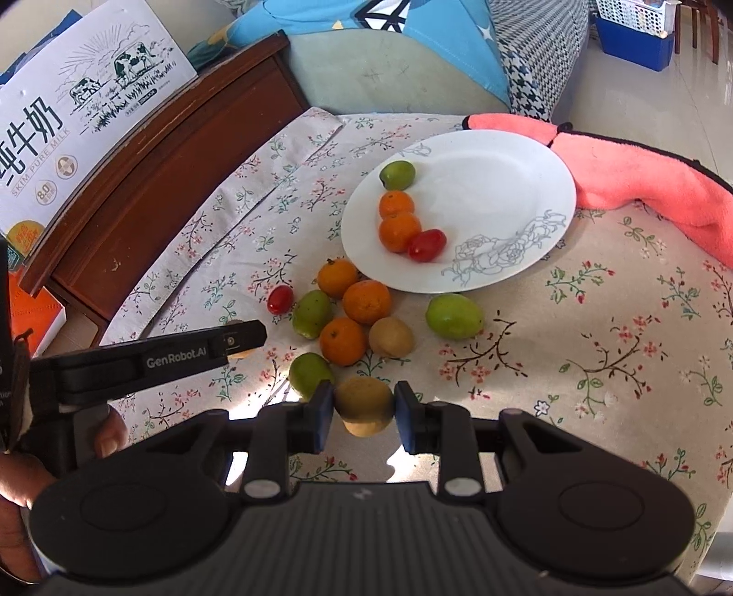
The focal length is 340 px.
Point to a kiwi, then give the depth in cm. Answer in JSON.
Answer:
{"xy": [392, 338], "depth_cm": 21.0}

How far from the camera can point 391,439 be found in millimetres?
196

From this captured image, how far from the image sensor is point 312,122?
1.484 ft

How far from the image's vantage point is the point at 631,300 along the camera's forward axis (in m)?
0.179

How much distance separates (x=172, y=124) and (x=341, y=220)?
0.251 metres

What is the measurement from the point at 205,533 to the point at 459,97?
459 millimetres

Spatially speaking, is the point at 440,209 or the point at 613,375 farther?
the point at 440,209

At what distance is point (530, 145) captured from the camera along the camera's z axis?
26.4 cm

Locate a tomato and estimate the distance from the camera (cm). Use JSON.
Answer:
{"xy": [281, 299], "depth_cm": 28.0}

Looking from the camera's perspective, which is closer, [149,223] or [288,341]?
[288,341]

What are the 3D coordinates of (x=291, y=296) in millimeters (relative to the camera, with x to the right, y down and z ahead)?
(-60, -10, 286)

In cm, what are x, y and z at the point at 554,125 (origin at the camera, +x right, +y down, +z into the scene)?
(19.1, -18.1, 26.4)

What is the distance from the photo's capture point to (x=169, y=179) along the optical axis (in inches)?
14.30

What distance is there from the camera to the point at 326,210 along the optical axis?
0.347 meters

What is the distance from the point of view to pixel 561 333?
19.0cm

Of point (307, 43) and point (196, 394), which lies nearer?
point (196, 394)

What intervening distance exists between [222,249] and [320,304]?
0.216 meters

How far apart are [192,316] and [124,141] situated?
0.247 meters

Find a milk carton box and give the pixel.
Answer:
[69, 119]

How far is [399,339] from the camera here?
0.210 meters

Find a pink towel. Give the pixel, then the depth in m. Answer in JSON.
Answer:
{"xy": [642, 184], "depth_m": 0.180}
